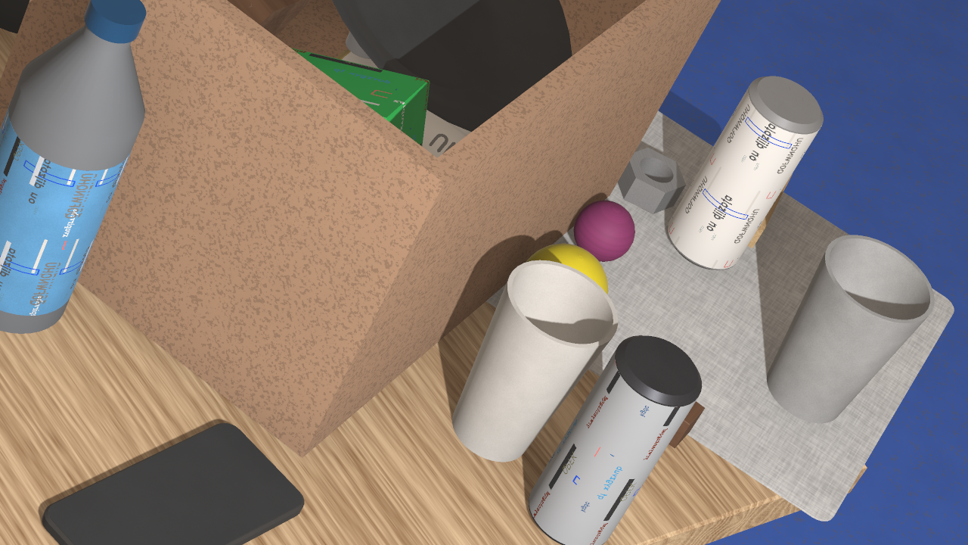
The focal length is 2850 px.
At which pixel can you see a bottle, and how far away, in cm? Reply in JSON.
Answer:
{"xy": [65, 160], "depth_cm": 151.8}

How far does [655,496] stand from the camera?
1.715 metres

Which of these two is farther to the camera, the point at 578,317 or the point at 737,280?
the point at 737,280

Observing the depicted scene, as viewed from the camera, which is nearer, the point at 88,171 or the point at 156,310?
the point at 88,171

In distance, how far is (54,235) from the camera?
1.555 meters

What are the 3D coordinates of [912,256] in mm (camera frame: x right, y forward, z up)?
(477, 3165, 17)

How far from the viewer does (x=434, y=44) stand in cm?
172.3

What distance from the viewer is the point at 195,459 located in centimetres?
157.6

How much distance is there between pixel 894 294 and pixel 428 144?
311 millimetres

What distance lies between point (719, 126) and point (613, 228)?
1.394m

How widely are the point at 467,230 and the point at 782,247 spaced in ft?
1.311

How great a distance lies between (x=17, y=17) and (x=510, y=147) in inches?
15.35

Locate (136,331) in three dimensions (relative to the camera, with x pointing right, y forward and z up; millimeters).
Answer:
(-201, 1643, -34)

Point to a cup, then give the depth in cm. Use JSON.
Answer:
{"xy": [848, 326], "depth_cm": 175.7}

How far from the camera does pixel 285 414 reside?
1.612 m

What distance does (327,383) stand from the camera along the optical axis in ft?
5.202

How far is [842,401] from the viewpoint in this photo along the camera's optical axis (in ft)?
5.933

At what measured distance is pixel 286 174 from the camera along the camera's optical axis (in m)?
1.536

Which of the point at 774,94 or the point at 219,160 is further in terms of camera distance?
the point at 774,94
